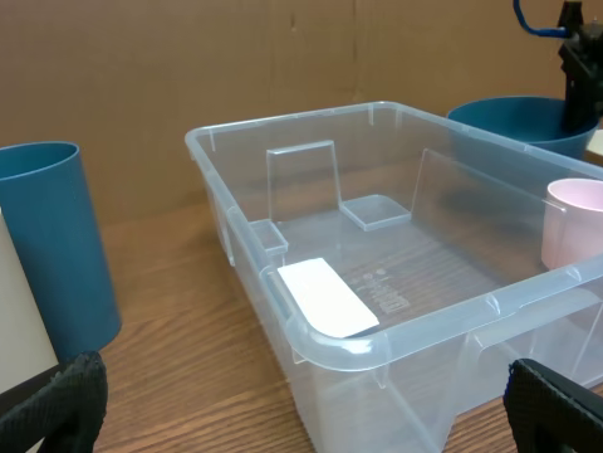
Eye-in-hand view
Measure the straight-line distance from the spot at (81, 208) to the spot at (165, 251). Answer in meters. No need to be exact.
0.19
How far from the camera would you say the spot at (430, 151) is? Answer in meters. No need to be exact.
0.48
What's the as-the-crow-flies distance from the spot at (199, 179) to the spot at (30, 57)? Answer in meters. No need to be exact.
0.24
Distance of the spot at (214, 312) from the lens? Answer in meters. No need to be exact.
0.39
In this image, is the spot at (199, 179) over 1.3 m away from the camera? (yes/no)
no
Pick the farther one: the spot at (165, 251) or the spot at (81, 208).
spot at (165, 251)
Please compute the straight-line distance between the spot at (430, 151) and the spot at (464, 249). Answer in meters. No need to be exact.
0.12
